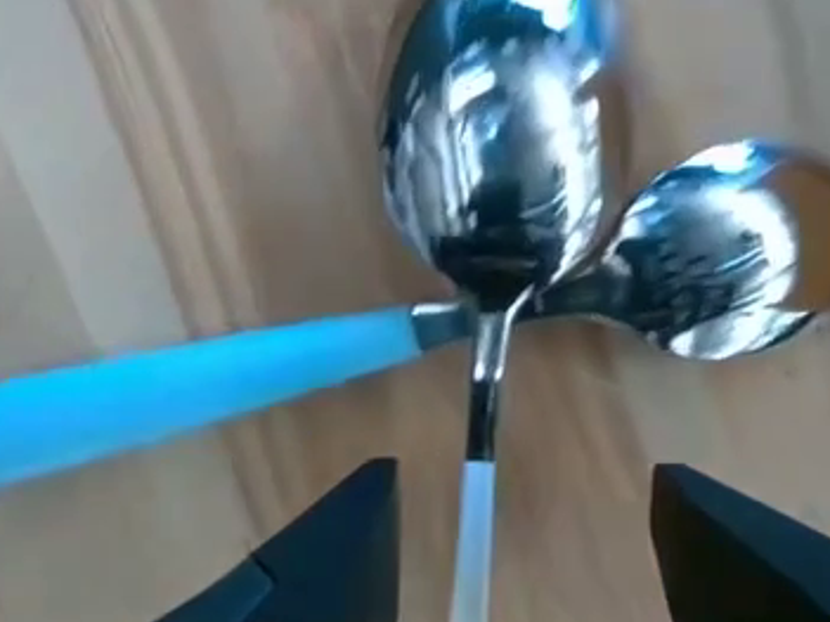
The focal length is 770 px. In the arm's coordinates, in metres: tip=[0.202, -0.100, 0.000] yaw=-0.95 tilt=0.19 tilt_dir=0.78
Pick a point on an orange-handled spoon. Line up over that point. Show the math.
Orange-handled spoon: at (476, 490)
Spot straight below the gripper: (541, 462)
Gap right in the image ≈ -0.010 m
Gap up in the image ≈ -0.002 m
Image right, in the arm's axes = (cos(yaw), sin(yaw)) = (cos(-0.95), sin(-0.95)) = (0.582, -0.813)
Image up, in the arm's axes = (-sin(yaw), cos(yaw)) = (0.813, 0.582)
Move = gap right × image right + gap up × image up = -0.010 × (0.582, -0.813) + (-0.002) × (0.813, 0.582) = (-0.007, 0.007) m
New position = tip + move = (0.202, -0.100) + (-0.007, 0.007) = (0.195, -0.093) m
Distance to move = √((-0.007)² + 0.007²) = 0.010 m
Lined up to begin with (within 0.02 m)? 0.010 < 0.02, so yes
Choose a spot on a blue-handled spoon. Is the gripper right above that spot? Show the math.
Blue-handled spoon: at (152, 398)
Spot straight below the gripper: (541, 462)
Gap right in the image ≈ -0.059 m
Gap up in the image ≈ 0.012 m
Image right, in the arm's axes = (cos(yaw), sin(yaw)) = (cos(-0.95), sin(-0.95)) = (0.582, -0.813)
Image up, in the arm's axes = (-sin(yaw), cos(yaw)) = (0.813, 0.582)
Move = gap right × image right + gap up × image up = -0.059 × (0.582, -0.813) + 0.012 × (0.813, 0.582) = (-0.025, 0.055) m
New position = tip + move = (0.202, -0.100) + (-0.025, 0.055) = (0.177, -0.045) m
Distance to move = √((-0.025)² + 0.055²) = 0.060 m
Lined up (within 0.02 m)? 0.060 ≥ 0.02, so no
